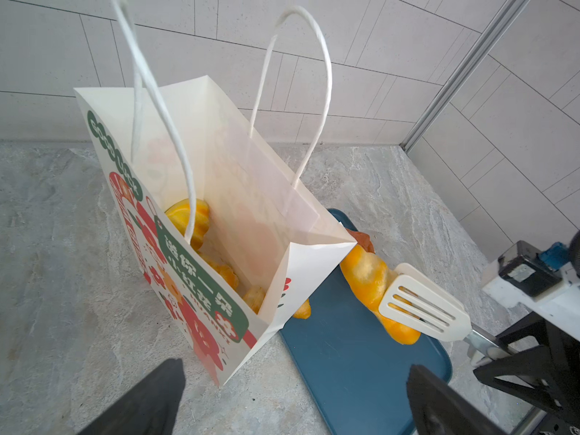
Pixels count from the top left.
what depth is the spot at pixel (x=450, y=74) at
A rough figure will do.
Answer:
about 734 mm
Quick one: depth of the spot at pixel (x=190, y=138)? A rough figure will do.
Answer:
about 277 mm
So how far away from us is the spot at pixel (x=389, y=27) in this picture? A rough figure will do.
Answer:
about 563 mm
